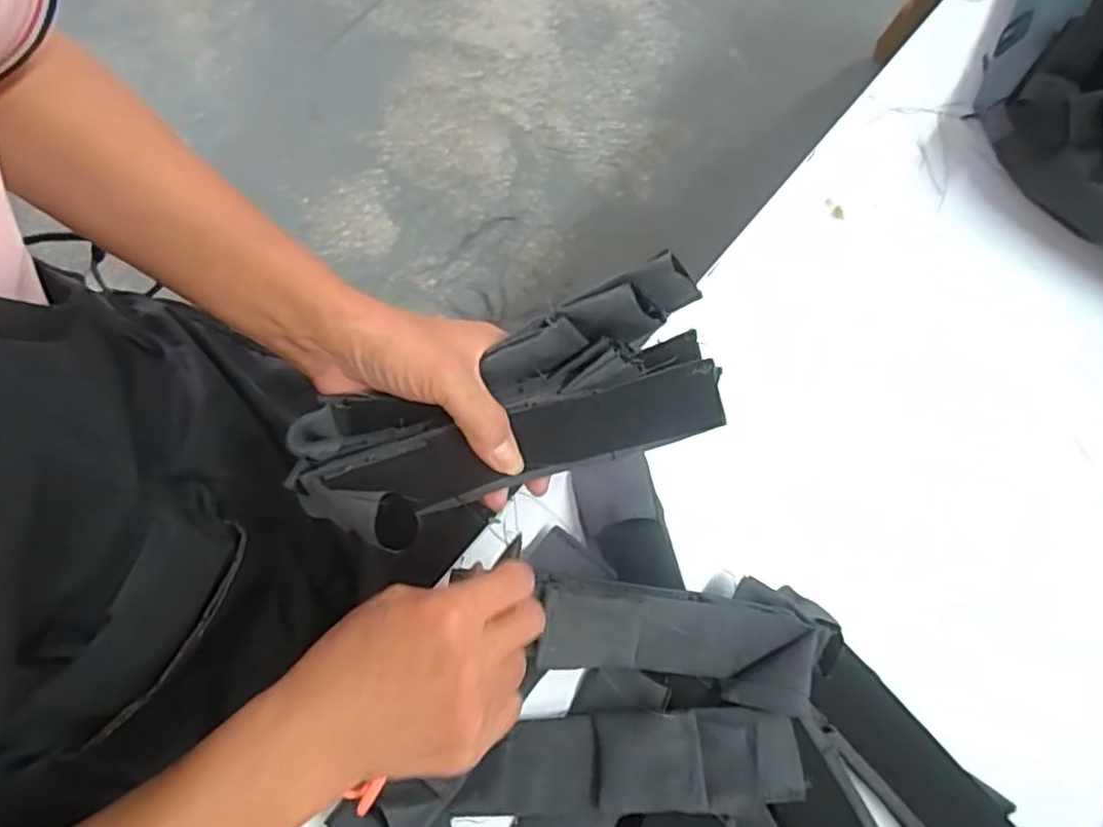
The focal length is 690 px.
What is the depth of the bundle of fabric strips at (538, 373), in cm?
31.5
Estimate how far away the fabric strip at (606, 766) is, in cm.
36.0
